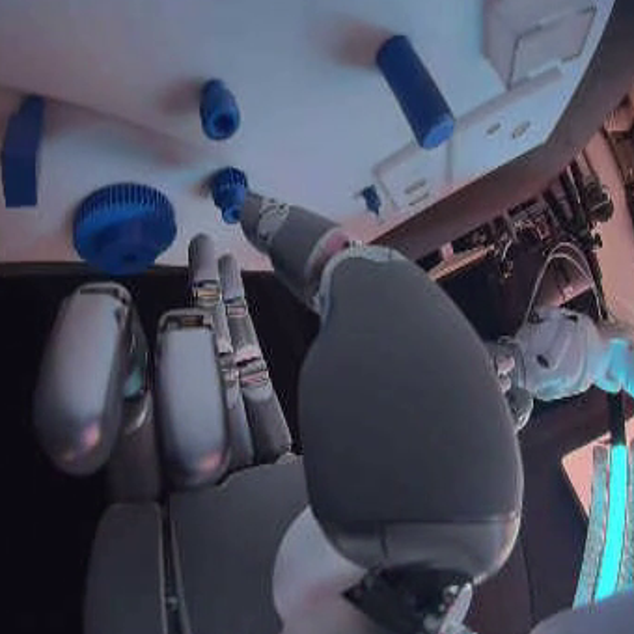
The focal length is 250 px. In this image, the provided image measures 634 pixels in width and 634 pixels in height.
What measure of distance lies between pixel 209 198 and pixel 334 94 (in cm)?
9.0

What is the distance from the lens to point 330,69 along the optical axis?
0.083 m

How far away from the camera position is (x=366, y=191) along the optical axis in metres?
0.210

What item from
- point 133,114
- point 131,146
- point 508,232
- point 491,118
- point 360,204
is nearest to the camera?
point 133,114

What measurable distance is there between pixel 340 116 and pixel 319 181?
0.200 ft

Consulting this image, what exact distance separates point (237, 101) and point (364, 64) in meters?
0.053

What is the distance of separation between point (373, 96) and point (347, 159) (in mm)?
55

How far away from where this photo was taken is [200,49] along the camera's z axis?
0.182ft

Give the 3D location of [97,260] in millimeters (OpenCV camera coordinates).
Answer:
(-123, -26, 108)

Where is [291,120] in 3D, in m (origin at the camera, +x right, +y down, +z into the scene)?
(-0.011, -0.073, 0.103)

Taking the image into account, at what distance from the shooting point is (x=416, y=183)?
0.712 feet

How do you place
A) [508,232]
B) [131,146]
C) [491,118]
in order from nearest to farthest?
1. [131,146]
2. [491,118]
3. [508,232]

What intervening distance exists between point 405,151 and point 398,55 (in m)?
0.103

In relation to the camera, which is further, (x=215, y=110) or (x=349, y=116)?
(x=349, y=116)

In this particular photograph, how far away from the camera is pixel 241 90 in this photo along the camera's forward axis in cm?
7.6

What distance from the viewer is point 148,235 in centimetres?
11.7

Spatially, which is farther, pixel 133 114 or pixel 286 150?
pixel 286 150

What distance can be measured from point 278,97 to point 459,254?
158.7 cm

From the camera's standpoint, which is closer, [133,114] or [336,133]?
[133,114]

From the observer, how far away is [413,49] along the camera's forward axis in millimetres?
75

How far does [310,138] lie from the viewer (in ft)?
0.402

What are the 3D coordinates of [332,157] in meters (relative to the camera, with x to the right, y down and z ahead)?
(0.011, -0.082, 0.150)

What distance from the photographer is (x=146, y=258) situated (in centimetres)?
12.5
